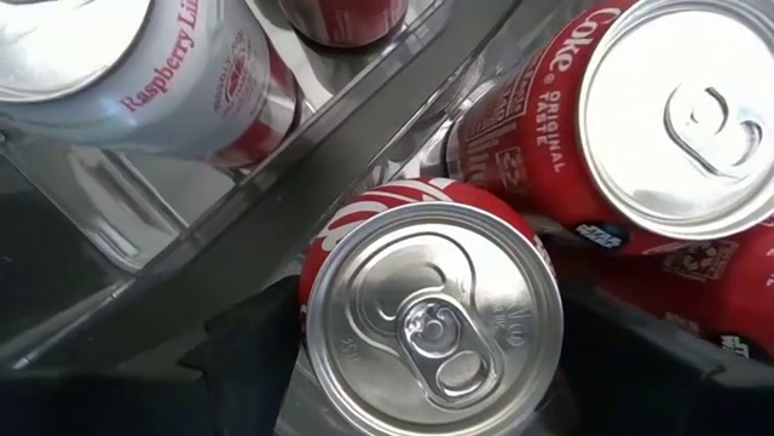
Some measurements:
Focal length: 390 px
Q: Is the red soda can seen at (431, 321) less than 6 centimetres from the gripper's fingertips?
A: Yes
